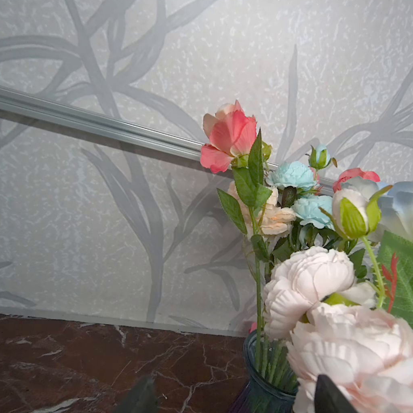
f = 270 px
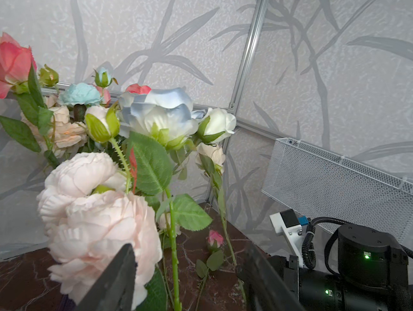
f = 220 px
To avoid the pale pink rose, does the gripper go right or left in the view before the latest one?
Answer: Left
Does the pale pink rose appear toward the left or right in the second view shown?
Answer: Left
